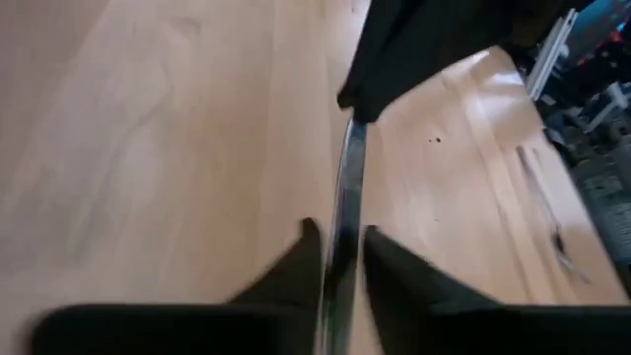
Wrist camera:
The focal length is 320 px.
> What's the z-distance of the spot at [46, 103] from the camera?
A: 4.9 inches B: 15.6 inches C: 10.6 inches D: 7.2 inches
A
> I'd like to know which is nearer the camera: the spot at [519, 106] or the spot at [104, 295].
A: the spot at [519, 106] B: the spot at [104, 295]
B
> The spot at [46, 103] to the spot at [104, 295], how far?
A: 0.8 inches B: 1.2 inches C: 2.0 inches D: 3.1 inches
D
> Report the depth value at the spot at [334, 35].
A: 96.4 inches B: 10.4 inches C: 21.8 inches D: 45.9 inches
B
> Depth reading at the spot at [232, 124]?
A: 30.6 inches B: 14.2 inches C: 6.6 inches
C
> Compare the depth of the spot at [468, 71] and the spot at [33, 176]. Which is farther?
A: the spot at [468, 71] B: the spot at [33, 176]
A
